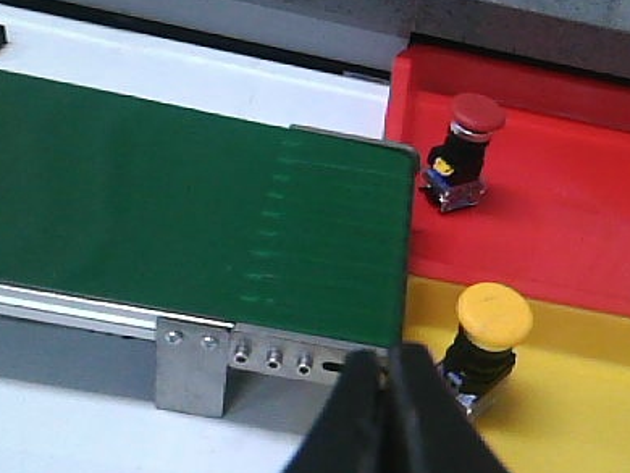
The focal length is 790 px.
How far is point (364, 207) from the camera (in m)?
0.427
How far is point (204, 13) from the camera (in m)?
0.627
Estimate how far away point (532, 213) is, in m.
0.557
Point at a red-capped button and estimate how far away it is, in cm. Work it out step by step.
Pixel: (477, 113)
Edges: (453, 109), (504, 117)
Span in the image = √((504 − 453)² + (117 − 109)²) = 52 px
Physical span ≈ 3.3 cm
Depth = focal length × physical span ÷ span in the image = 790 × 3.3 ÷ 52 = 50.1 cm
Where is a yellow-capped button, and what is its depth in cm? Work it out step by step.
Pixel: (495, 315)
Edges: (466, 288), (519, 341)
Span in the image = √((519 − 466)² + (341 − 288)²) = 75 px
Physical span ≈ 3.6 cm
Depth = focal length × physical span ÷ span in the image = 790 × 3.6 ÷ 75 = 37.9 cm
